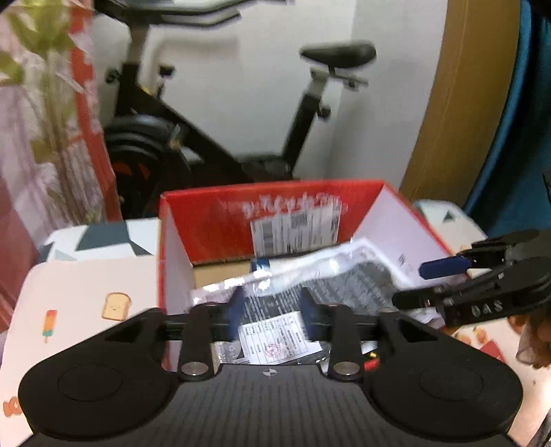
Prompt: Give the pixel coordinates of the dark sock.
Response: Not in this picture

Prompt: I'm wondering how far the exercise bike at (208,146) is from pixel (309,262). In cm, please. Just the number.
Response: 64

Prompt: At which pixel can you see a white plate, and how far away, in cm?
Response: Not in the image

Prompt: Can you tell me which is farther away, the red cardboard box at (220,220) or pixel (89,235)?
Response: pixel (89,235)

